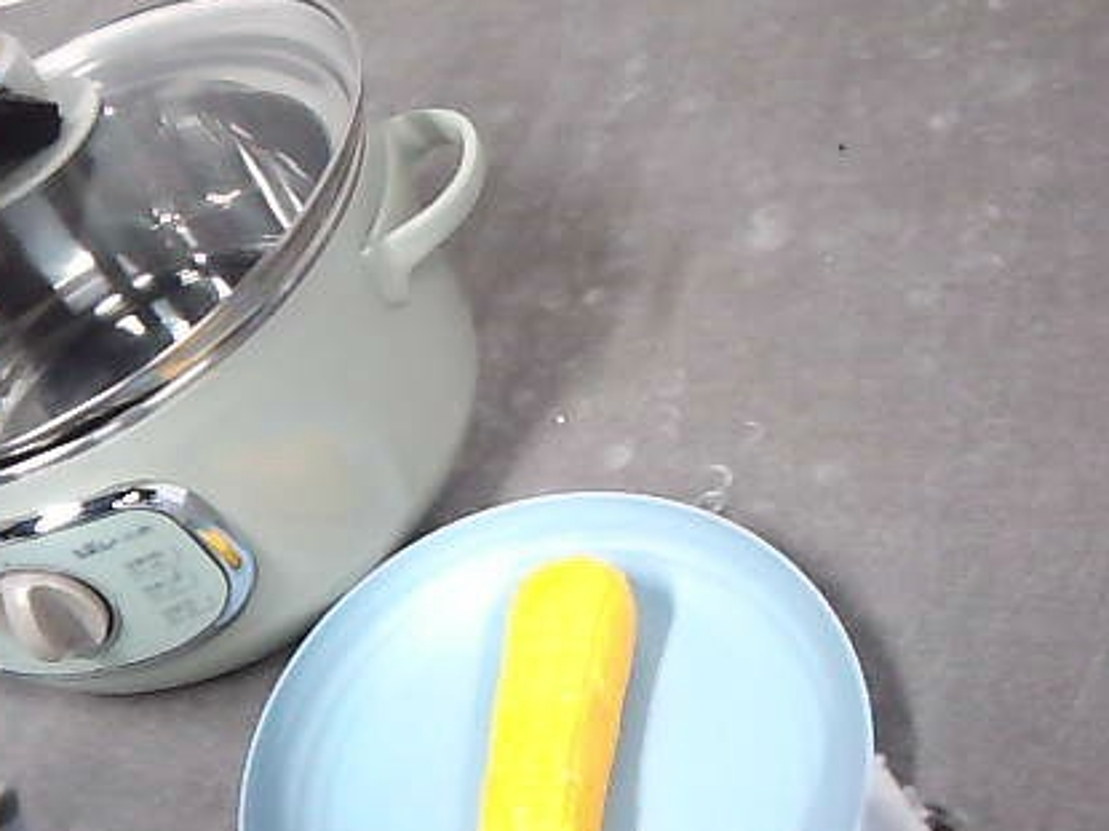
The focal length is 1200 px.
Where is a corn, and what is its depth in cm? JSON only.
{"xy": [557, 752], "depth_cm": 34.9}
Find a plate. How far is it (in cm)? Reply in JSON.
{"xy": [754, 650], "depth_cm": 38.4}
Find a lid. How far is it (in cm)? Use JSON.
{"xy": [209, 113], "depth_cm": 49.3}
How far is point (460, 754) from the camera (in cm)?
40.0
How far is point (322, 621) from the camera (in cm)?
42.4
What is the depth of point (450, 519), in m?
0.471
